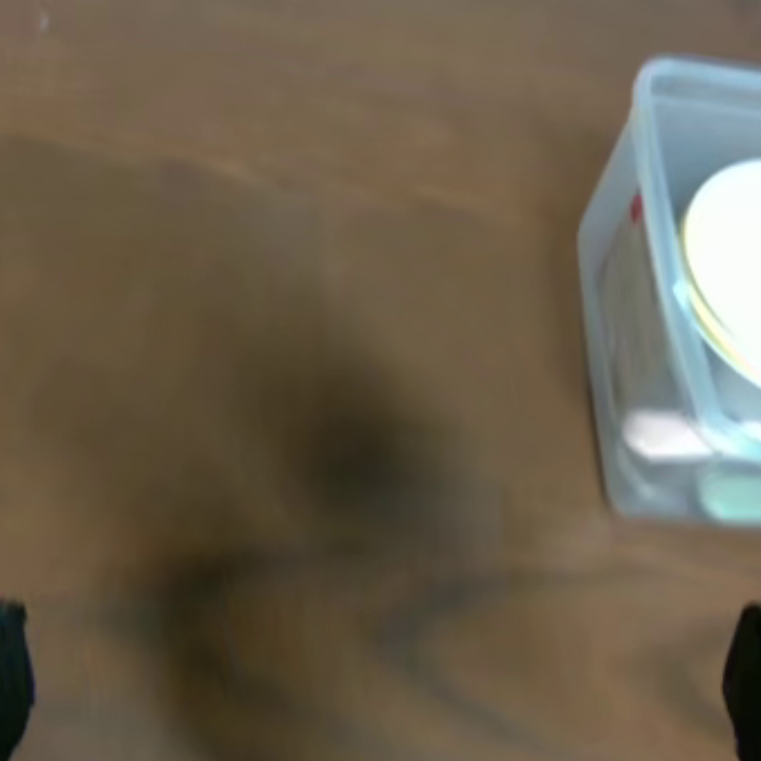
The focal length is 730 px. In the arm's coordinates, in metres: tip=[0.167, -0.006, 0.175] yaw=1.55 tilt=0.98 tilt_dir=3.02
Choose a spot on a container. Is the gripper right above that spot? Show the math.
Container: at (719, 115)
Going straight down, the gripper lands at: (285, 739)
Gap right in the picture ~ 0.173 m
Gap up in the picture ~ 0.247 m
Picture right, in the arm's axes = (cos(yaw), sin(yaw)) = (cos(1.55), sin(1.55)) = (0.021, 1.000)
Picture up, in the arm's axes = (-sin(yaw), cos(yaw)) = (-1.000, 0.021)
Move = gap right * picture right + gap up * picture up = 0.173 * (0.021, 1.000) + 0.247 * (-1.000, 0.021) = (-0.243, 0.178) m
Goal = tip + move = (0.167, -0.006) + (-0.243, 0.178) = (-0.076, 0.172) m
Distance to move = sqrt((-0.243)**2 + 0.178**2) = 0.301 m
Lined up (within 0.02 m)? 0.301 >= 0.02, so no
